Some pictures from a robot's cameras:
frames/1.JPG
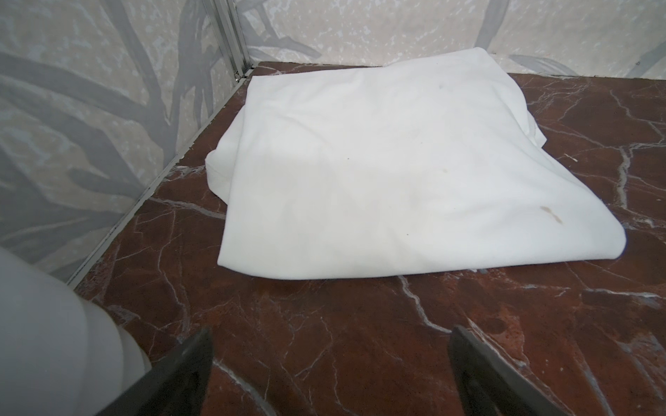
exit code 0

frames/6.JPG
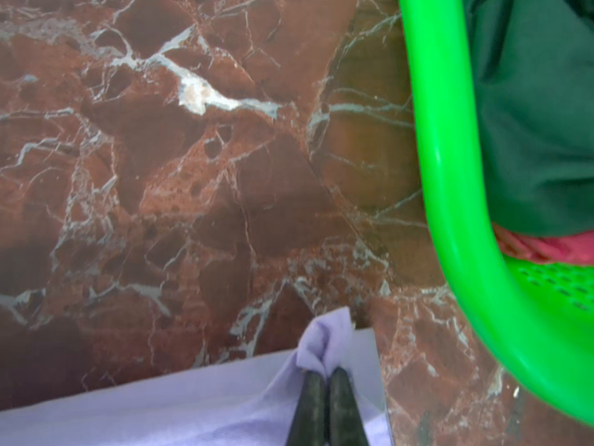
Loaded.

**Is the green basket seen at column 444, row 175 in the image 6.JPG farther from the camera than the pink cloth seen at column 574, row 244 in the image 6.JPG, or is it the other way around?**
The pink cloth.

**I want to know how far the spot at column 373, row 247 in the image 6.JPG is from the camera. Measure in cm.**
16.8 cm.

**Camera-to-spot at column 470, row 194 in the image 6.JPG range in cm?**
7.1 cm.

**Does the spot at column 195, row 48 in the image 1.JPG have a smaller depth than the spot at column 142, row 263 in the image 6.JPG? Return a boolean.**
False

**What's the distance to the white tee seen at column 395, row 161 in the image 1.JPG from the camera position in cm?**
20.1 cm.

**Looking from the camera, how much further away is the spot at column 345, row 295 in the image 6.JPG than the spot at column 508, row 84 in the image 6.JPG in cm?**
5.4 cm.

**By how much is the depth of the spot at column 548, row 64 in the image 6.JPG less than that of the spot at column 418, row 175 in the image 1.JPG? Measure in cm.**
8.1 cm.

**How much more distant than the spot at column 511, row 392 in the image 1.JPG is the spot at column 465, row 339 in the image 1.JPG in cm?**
2.1 cm.

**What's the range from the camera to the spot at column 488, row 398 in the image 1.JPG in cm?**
7.4 cm.

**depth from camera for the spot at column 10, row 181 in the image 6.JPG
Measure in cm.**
19.4 cm.

